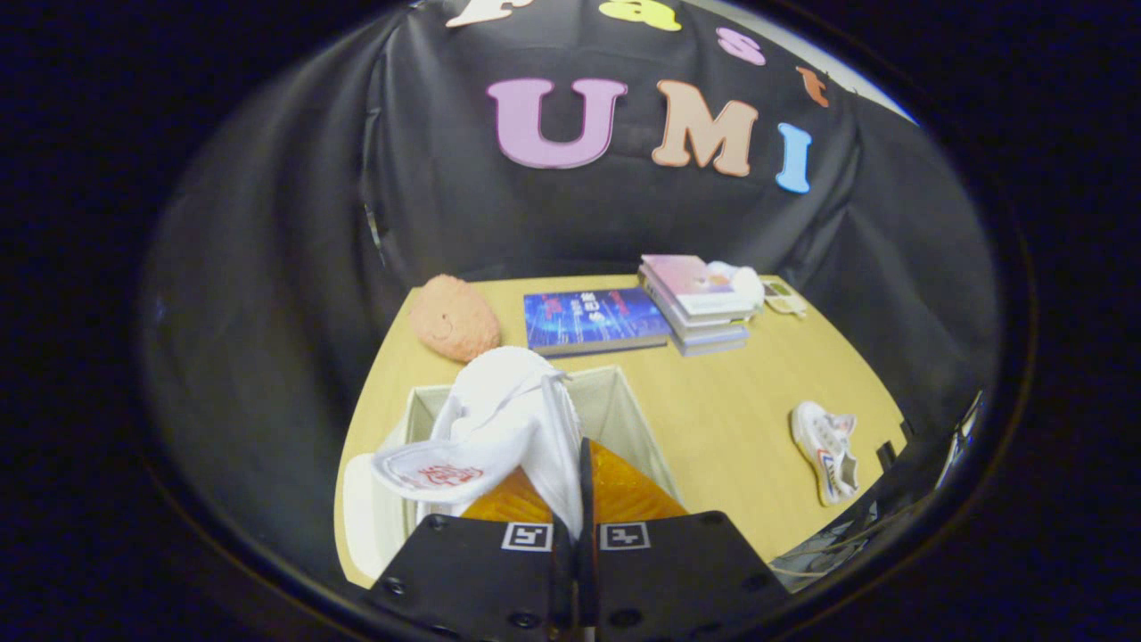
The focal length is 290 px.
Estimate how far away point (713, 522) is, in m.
0.060
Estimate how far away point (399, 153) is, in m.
0.493
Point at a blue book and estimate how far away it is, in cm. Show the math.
Position in the image: (600, 319)
Opposite edges: (526, 326), (663, 317)
Size in pixels = sqrt((663 - 526)^2 + (326 - 317)^2) = 137 px
Actual size ≈ 26.1 cm
Depth = focal length * actual size / size in pixels = 290 * 26.1 / 137 = 55.2 cm
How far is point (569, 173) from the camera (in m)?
0.627
